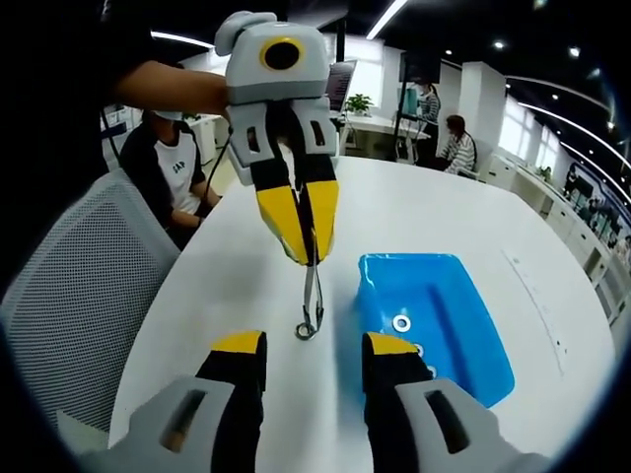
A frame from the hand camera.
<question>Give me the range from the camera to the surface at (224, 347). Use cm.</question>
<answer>8.2 centimetres</answer>
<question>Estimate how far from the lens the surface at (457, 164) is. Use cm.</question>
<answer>155.9 centimetres</answer>
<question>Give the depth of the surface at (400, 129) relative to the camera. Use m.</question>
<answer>1.707 metres</answer>
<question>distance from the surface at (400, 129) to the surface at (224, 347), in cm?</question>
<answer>215.8 centimetres</answer>
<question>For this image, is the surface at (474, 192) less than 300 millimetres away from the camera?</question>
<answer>no</answer>
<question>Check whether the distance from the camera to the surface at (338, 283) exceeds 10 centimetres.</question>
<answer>yes</answer>
